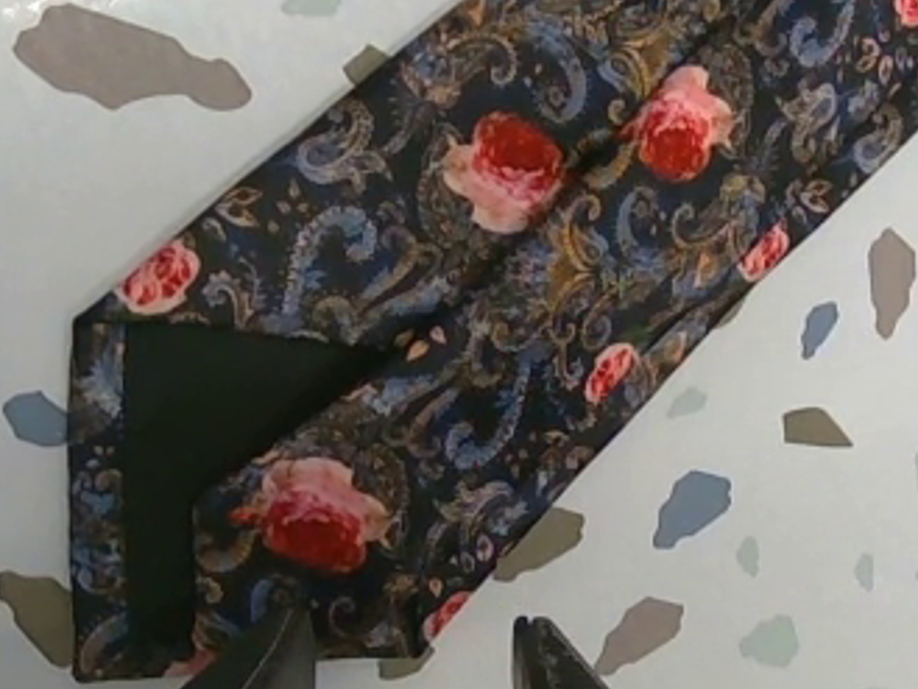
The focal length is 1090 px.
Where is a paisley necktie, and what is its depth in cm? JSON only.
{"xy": [355, 377], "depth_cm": 16.6}
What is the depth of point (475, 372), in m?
0.167
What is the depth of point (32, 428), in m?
0.157
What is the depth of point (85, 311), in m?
0.155
